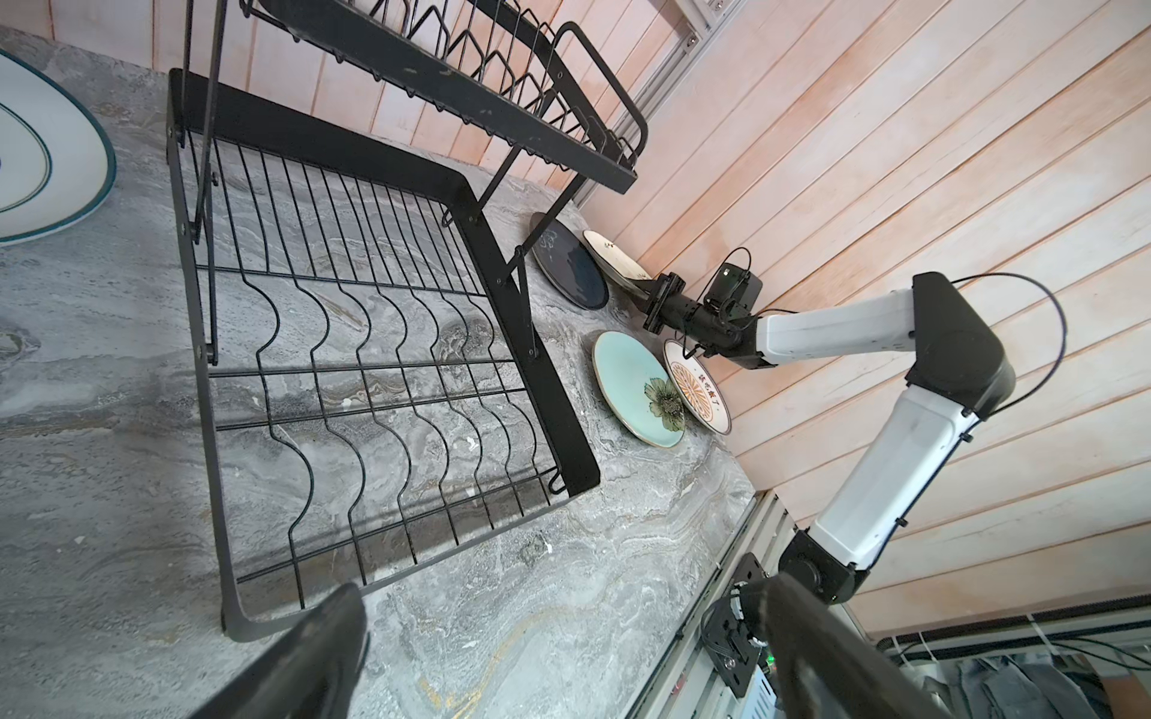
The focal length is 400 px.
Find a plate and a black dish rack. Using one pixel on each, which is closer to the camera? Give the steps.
Plate: at (633, 380), depth ≈ 65.3 cm
Black dish rack: at (389, 423), depth ≈ 35.9 cm
Compare the depths: 35.9 < 65.3
Answer: black dish rack
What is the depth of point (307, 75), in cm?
48.7
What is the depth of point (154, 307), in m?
0.291
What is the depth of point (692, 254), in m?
0.831
